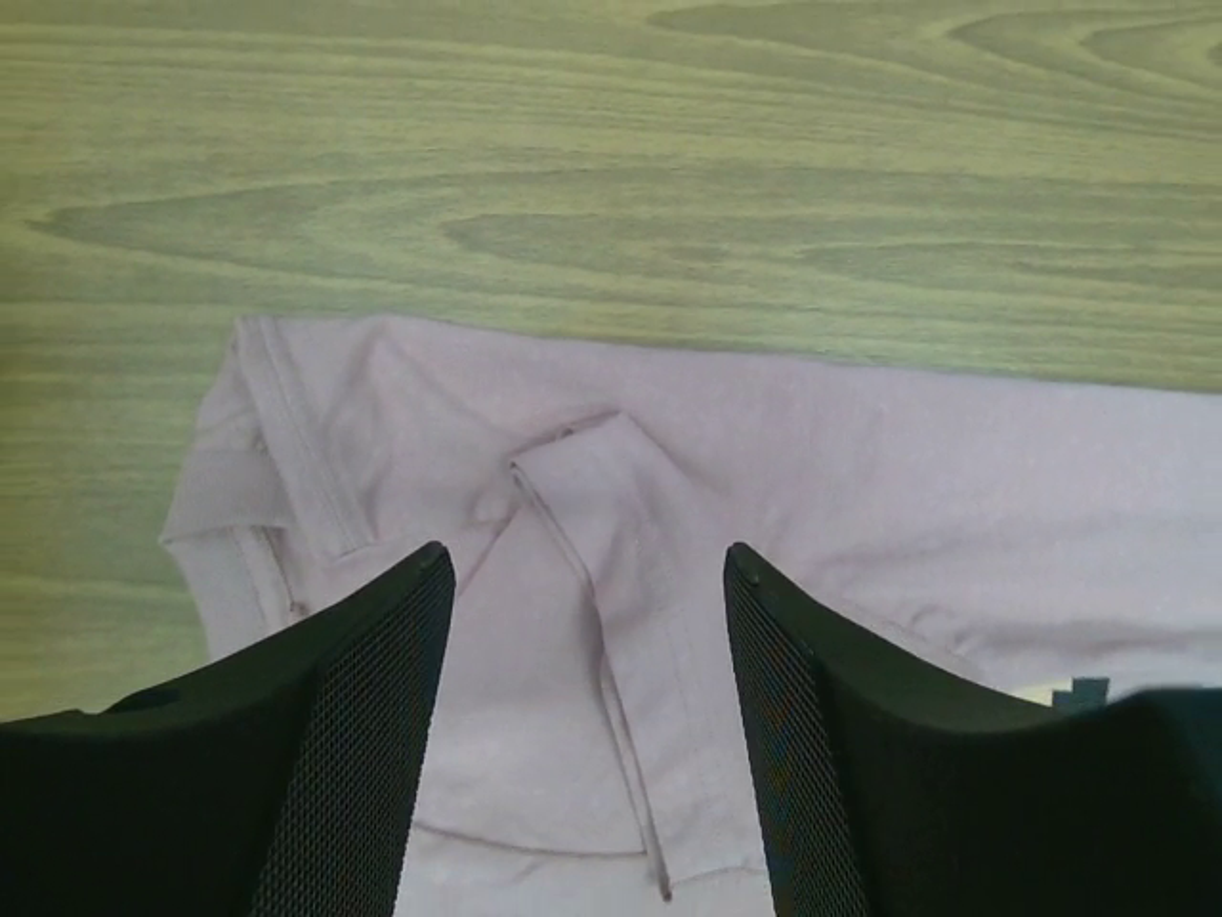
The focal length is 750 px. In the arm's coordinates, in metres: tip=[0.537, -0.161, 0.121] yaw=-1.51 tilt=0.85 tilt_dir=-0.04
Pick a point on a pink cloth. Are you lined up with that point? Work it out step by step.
Pink cloth: at (1020, 530)
Spot straight below the gripper: (566, 518)
Gap right in the image ≈ 0.156 m
Gap up in the image ≈ -0.006 m
Image right, in the arm's axes = (cos(yaw), sin(yaw)) = (cos(-1.51), sin(-1.51)) = (0.061, -0.998)
Image up, in the arm's axes = (-sin(yaw), cos(yaw)) = (0.998, 0.061)
Move = gap right · image right + gap up · image up = 0.156 · (0.061, -0.998) + (-0.006) · (0.998, 0.061) = (0.004, -0.156) m
New position = tip + move = (0.537, -0.161) + (0.004, -0.156) = (0.541, -0.317) m
Length of the move = √(0.004² + (-0.156)²) = 0.156 m
Lined up (within 0.02 m)? 0.156 ≥ 0.02, so no
